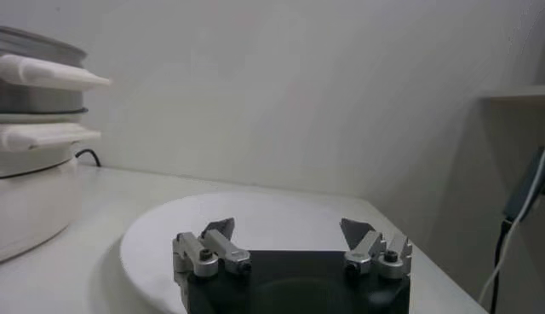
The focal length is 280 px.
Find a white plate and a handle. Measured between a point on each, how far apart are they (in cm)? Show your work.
White plate: pixel (281, 223), depth ≈ 44.5 cm
Handle: pixel (23, 71), depth ≈ 23.3 cm
Difference in the image plane ≈ 27.8 cm
Depth difference = 44.5 - 23.3 = 21.2 cm
Straight-line distance = √(difference in the image plane² + depth difference²) = √(27.8² + 21.2²) = 35.0 cm
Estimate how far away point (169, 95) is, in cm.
61.6
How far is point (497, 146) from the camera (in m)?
0.691
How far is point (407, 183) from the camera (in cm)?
69.5
